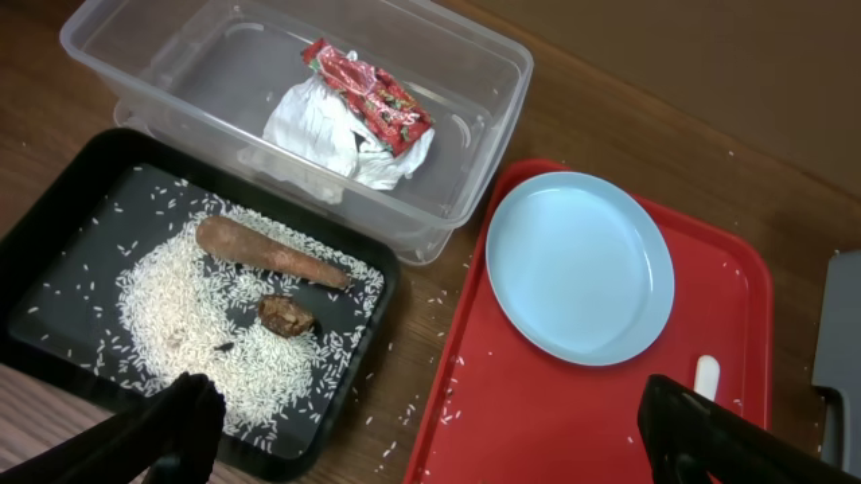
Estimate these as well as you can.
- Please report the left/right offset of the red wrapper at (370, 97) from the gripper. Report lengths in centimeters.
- My estimate is 5.7 centimeters left.
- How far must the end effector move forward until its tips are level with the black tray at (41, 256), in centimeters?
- The black tray at (41, 256) is 22.6 centimeters ahead.
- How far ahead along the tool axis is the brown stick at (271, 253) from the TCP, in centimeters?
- 24.1 centimeters forward.
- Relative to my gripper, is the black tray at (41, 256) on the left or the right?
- That's left.
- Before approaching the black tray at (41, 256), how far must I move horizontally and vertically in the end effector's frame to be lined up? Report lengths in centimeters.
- Shift 30.4 centimeters left and 8.5 centimeters down.
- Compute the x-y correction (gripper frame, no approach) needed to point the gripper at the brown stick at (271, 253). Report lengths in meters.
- Move 0.129 meters left and 0.090 meters down.
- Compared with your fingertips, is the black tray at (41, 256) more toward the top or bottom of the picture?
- The black tray at (41, 256) is closer to the top edge than the fingertips.
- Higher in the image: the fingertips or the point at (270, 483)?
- The fingertips are higher in the image.
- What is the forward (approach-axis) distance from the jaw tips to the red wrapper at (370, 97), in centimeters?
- Still 35.5 centimeters.
